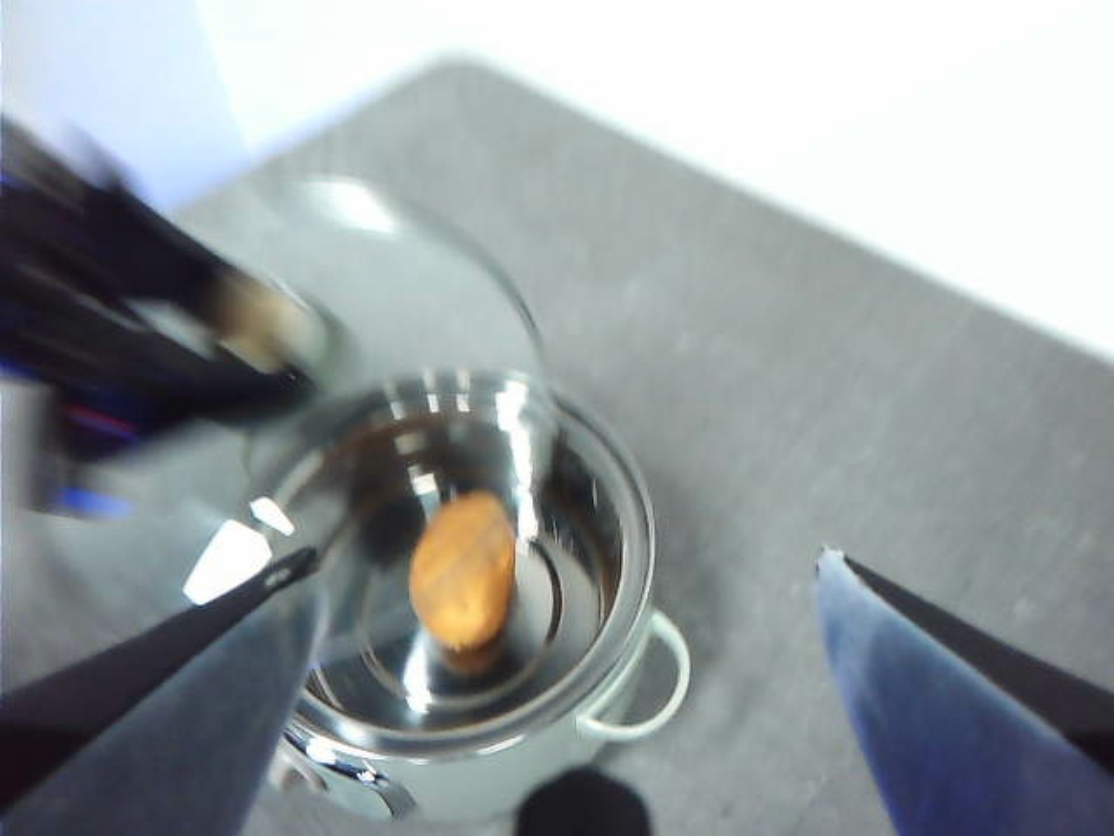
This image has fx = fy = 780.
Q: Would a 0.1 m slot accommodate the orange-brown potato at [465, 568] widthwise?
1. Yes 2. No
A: 1. Yes
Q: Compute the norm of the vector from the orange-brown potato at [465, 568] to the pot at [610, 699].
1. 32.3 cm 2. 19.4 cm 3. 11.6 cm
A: 3. 11.6 cm
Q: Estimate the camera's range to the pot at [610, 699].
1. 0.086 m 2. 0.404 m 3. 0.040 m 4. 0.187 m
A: 2. 0.404 m
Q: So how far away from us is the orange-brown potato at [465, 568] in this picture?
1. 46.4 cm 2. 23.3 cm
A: 1. 46.4 cm
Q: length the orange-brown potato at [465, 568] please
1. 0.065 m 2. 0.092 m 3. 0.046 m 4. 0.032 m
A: 2. 0.092 m
